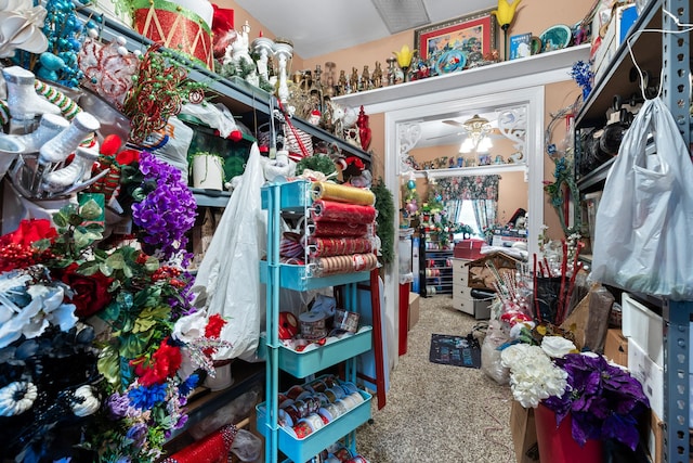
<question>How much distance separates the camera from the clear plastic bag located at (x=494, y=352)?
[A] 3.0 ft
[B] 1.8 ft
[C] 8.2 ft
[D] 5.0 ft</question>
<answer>C</answer>
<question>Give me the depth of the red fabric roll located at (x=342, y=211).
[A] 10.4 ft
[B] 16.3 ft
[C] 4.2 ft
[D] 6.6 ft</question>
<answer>C</answer>
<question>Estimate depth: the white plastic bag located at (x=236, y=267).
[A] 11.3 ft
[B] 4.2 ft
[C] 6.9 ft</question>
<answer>B</answer>
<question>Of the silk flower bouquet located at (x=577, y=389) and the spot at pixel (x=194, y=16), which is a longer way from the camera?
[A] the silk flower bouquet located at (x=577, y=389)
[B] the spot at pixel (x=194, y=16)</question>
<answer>B</answer>
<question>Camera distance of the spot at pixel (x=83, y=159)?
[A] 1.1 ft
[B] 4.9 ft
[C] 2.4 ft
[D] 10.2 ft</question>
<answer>C</answer>
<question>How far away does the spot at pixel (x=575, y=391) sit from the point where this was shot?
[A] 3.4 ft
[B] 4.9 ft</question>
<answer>A</answer>
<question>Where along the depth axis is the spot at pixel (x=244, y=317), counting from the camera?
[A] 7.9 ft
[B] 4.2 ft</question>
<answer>B</answer>
